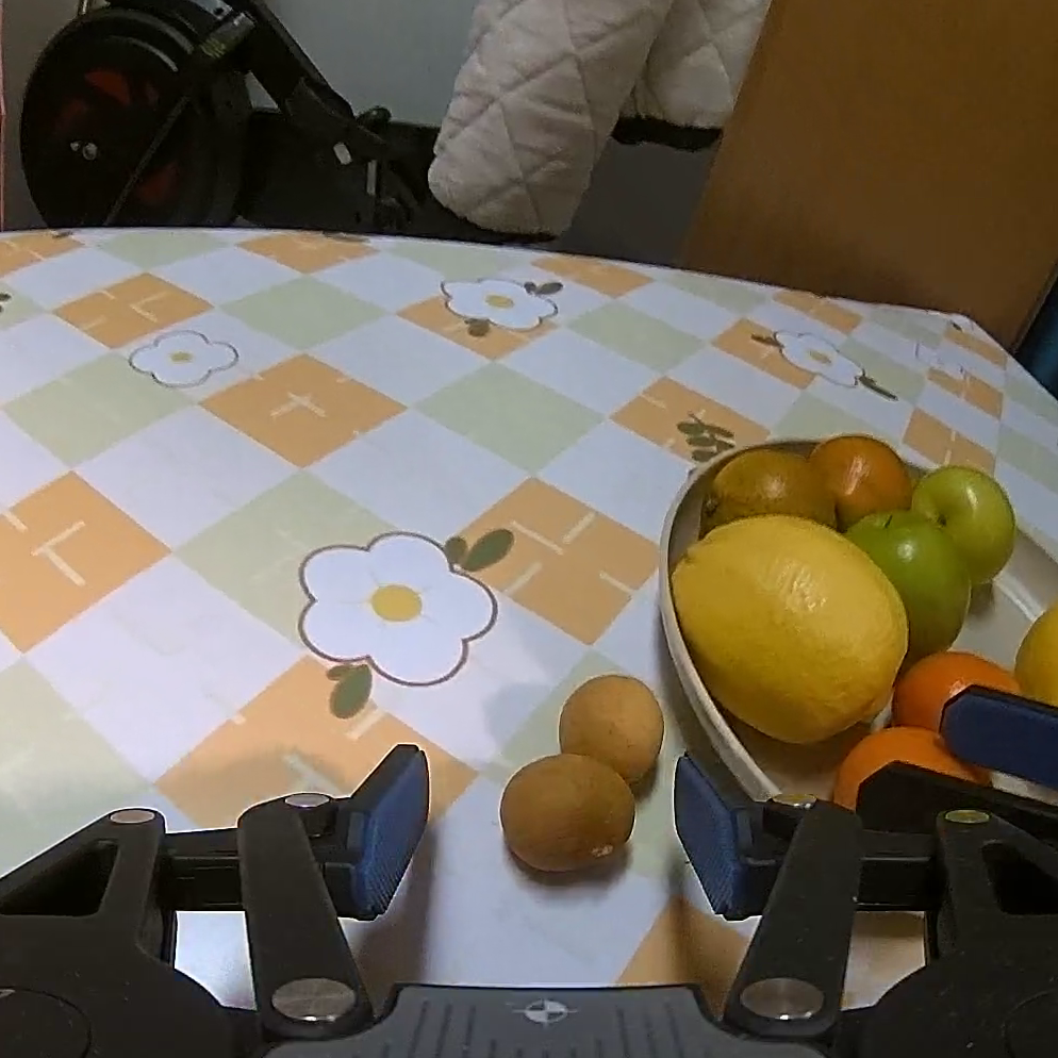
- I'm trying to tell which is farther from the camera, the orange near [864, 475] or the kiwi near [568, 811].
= orange
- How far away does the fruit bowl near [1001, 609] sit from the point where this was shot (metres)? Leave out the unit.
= 0.273
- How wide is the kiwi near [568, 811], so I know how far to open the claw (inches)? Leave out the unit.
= 1.1
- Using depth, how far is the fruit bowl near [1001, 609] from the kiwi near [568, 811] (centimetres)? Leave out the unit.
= 20.8
